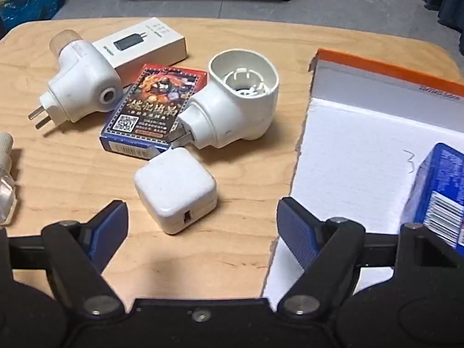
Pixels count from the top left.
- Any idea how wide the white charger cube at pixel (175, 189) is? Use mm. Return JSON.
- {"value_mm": 43}
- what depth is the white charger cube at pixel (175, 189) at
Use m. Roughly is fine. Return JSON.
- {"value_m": 0.20}
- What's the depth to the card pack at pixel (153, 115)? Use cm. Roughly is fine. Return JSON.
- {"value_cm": 25}
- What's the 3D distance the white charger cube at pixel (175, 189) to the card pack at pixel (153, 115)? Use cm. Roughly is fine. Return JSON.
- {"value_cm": 7}
